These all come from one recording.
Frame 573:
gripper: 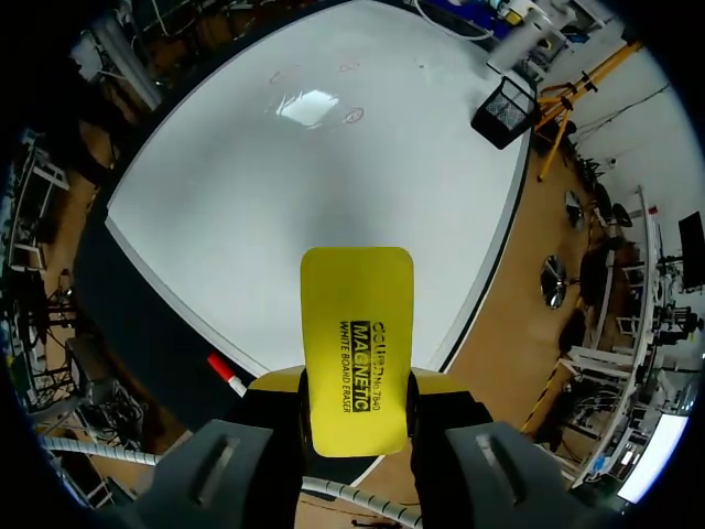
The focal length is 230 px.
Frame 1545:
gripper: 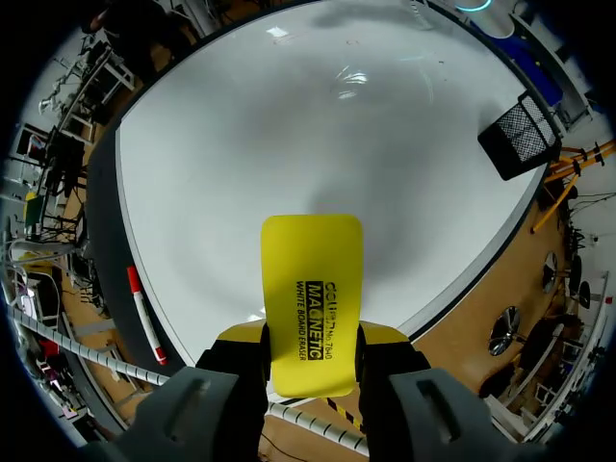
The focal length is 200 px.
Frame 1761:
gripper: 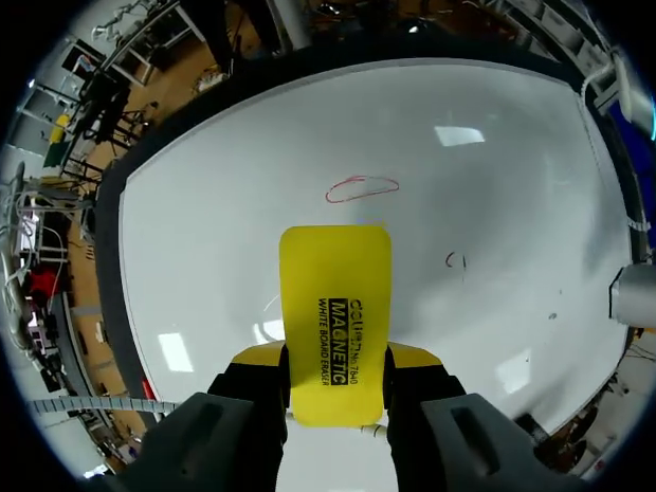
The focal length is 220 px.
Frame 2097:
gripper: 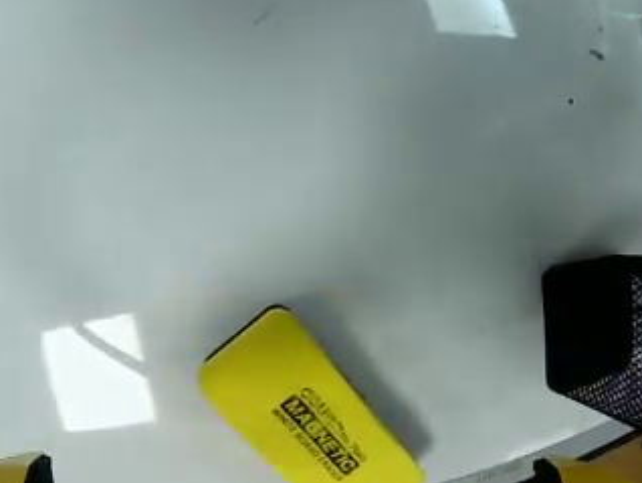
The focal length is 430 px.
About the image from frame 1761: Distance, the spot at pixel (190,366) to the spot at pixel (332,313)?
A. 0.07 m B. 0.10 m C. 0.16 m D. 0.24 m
D
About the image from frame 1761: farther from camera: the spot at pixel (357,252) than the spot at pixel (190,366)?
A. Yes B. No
B
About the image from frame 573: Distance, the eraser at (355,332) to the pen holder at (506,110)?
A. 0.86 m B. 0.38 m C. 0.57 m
B
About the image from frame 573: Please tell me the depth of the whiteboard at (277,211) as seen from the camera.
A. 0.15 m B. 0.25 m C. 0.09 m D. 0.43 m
B
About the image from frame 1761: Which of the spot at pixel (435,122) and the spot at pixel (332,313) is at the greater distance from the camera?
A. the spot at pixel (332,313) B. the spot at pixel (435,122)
B
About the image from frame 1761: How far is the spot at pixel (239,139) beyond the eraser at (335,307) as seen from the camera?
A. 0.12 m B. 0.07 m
A
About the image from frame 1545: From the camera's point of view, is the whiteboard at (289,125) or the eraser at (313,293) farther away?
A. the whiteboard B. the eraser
A
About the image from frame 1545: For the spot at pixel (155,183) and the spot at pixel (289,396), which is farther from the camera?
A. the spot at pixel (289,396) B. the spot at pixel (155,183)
B
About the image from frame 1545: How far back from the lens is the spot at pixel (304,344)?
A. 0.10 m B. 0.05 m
A
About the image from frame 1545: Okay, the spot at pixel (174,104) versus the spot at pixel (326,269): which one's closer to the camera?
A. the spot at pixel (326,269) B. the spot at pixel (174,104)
A
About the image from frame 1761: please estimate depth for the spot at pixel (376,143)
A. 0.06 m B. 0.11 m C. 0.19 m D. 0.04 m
C
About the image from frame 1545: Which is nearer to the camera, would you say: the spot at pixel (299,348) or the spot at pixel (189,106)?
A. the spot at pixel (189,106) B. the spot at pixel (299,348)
B
